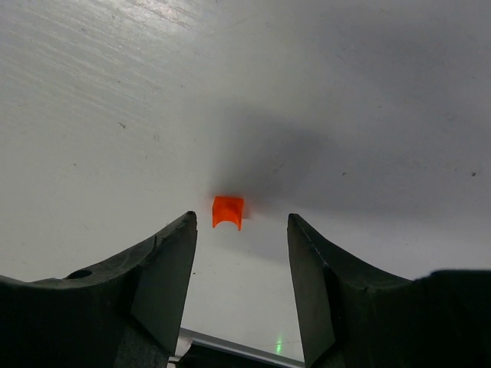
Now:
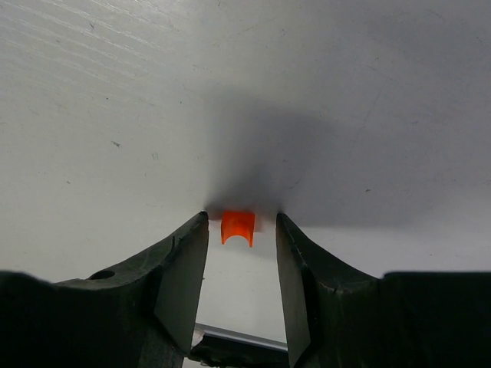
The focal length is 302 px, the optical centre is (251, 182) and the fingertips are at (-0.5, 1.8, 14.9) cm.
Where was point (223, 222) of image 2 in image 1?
[214, 206]
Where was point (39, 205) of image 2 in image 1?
[44, 190]
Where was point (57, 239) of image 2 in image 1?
[57, 227]
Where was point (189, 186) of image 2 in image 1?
[186, 169]
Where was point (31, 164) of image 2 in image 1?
[43, 145]
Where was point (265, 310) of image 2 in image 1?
[253, 311]
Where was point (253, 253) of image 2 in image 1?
[242, 242]
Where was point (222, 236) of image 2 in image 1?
[213, 220]
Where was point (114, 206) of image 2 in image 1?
[115, 190]
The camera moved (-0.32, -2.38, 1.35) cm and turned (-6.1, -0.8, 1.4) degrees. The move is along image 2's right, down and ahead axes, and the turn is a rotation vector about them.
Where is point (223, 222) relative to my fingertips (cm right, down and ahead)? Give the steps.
In image 1: (214, 206)
Lens distortion: small
With the camera's turn undone = (214, 206) rotated by (6.1, 0.8, -1.4) degrees = (219, 175)
Shift in y = 175 - 222 = -47 px
Pixels from centre = 175 - 182 = -7 px
Depth = (focal length * move down - pixels from centre * move ahead) / shift = (302 * (-2.38) - (-7) * 1.35) / (-47) = (-718.76 - (-9.45)) / (-47) = -709.31 / (-47) = 15.1 cm
Right of the camera = (x - centre x) * depth / focal length = (223 - 251) * 15.1 / 302 = -1.4 cm
Down from the camera = (y - centre y) * depth / focal length = (222 - 182) * 15.1 / 302 = 2.0 cm
Offset = (right, down, depth) - fingertips = (-1.4, 2.0, 15.1) - (-0.5, 1.8, 14.9) = (-0.9, 0.2, 0.2) cm
Would closing now pinch that exact spot? yes
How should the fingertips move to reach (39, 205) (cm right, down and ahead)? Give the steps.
In image 1: (44, 190)
Lens distortion: small
With the camera's turn undone = (44, 190) rotated by (6.1, 0.8, -1.4) degrees = (50, 163)
Shift in y = 163 - 205 = -42 px
Pixels from centre = 163 - 182 = -19 px
Depth = (focal length * move down - pixels from centre * move ahead) / shift = (302 * (-2.38) - (-19) * 1.35) / (-42) = (-718.76 - (-25.65)) / (-42) = -693.11 / (-42) = 16.5 cm
Right of the camera ≈ -11.8 cm
Down from the camera ≈ 1.3 cm
Offset = (right, down, depth) - fingertips = (-11.8, 1.3, 16.5) - (-0.5, 1.8, 14.9) = (-11.3, -0.5, 1.6) cm
Would closing now pinch that exact spot? no
